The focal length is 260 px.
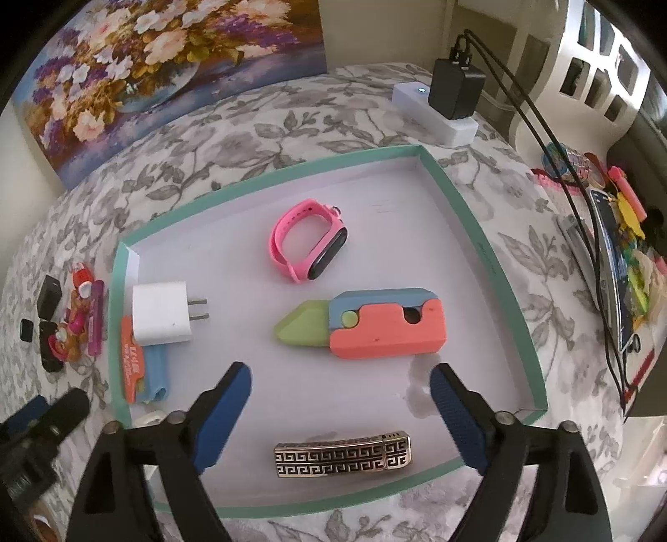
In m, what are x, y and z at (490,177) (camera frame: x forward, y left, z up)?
(0.216, -0.161, 0.123)

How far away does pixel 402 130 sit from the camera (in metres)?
0.241

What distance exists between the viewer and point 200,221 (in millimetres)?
197

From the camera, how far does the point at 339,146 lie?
9.16 inches

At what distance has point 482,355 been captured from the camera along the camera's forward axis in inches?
6.13

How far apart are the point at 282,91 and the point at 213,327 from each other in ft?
1.147

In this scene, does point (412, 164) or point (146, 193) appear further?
point (146, 193)

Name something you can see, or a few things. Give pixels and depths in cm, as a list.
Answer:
- flat gold-and-black Greek-key metal bar (342, 457): 12.5 cm

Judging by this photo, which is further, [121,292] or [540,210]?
[540,210]

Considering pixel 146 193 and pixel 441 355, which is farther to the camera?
pixel 146 193

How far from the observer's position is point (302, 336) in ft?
0.498

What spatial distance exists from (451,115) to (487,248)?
16.6 cm

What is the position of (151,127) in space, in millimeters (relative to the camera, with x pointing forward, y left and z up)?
(289, 327, 292)

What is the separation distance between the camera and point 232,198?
190 millimetres

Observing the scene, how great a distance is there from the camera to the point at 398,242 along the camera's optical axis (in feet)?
0.614

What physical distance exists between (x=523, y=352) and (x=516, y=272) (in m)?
0.076

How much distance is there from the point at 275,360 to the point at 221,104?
39.4cm

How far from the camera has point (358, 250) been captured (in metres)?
0.186
